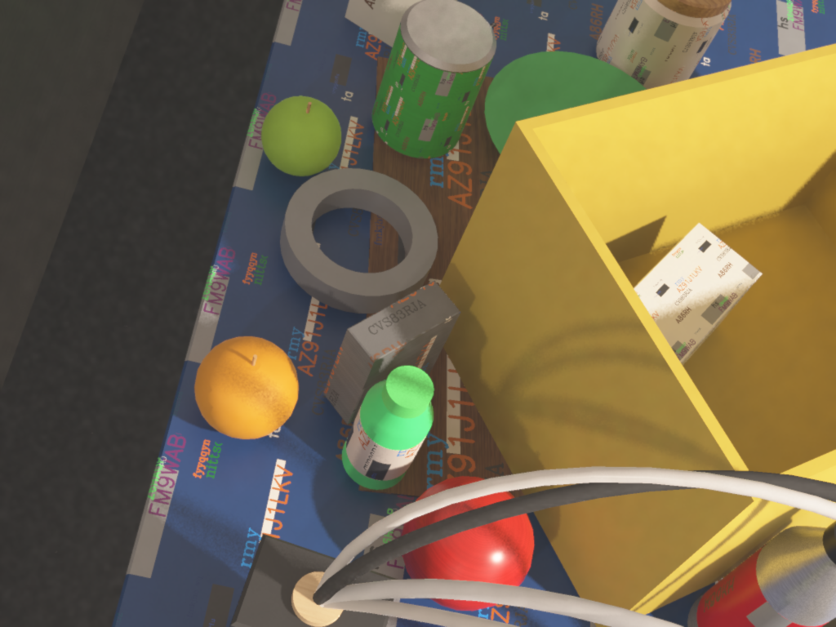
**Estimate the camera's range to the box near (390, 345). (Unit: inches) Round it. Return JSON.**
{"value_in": 31}

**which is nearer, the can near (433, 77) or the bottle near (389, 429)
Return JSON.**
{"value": "bottle"}

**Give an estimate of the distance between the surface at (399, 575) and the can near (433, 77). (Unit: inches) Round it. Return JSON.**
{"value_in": 14}

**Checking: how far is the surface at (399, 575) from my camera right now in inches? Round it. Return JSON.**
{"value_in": 32}

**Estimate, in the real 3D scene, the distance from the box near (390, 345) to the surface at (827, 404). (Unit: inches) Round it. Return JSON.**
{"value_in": 15}

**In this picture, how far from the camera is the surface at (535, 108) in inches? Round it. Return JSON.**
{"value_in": 42}

